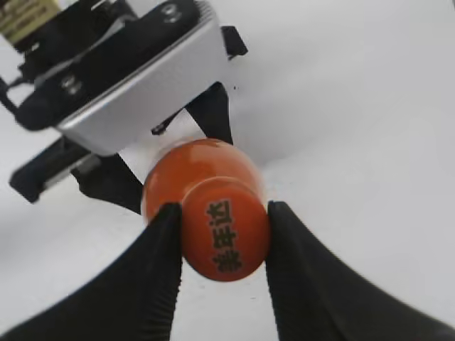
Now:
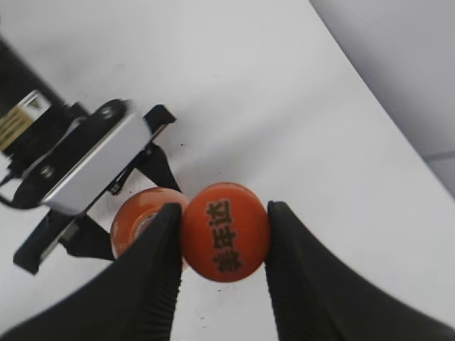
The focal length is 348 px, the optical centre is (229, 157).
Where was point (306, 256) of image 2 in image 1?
on the gripper
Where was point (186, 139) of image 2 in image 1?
[241, 81]
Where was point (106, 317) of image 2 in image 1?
on the gripper
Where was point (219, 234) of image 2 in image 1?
moved
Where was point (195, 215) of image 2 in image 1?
moved
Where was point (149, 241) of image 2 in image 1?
on the gripper
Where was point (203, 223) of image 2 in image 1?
moved
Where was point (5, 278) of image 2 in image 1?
[1, 197]
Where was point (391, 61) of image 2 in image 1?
out of view
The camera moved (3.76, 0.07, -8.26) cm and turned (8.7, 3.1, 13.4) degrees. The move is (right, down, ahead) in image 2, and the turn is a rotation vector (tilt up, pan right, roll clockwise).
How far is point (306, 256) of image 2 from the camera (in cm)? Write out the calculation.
Match in image 1: it moves with the camera, so can't triangulate
Depth by eye ≈ 8.4 cm
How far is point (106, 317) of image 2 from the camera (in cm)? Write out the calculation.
Match in image 1: it moves with the camera, so can't triangulate
Depth by eye ≈ 6.1 cm
